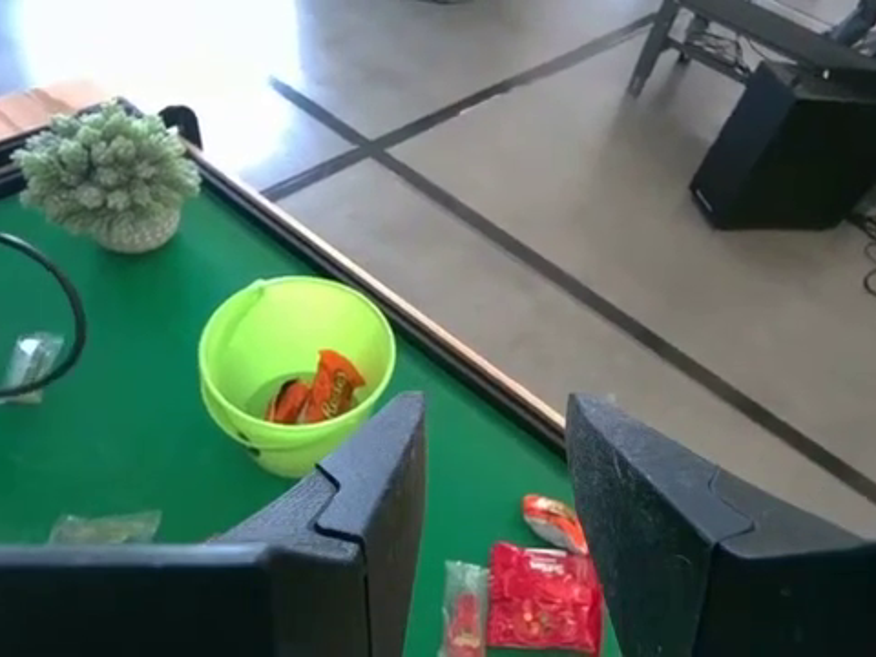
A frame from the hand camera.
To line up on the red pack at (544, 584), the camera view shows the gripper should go down.
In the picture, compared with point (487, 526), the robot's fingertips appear higher.
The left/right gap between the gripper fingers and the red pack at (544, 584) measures 6.3 centimeters right.
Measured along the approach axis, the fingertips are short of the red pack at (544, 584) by 27.7 centimeters.
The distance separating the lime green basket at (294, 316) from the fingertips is 43.9 centimeters.
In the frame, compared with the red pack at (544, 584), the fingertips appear higher.
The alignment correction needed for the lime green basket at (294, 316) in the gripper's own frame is 15.0 centimeters left and 12.2 centimeters down.
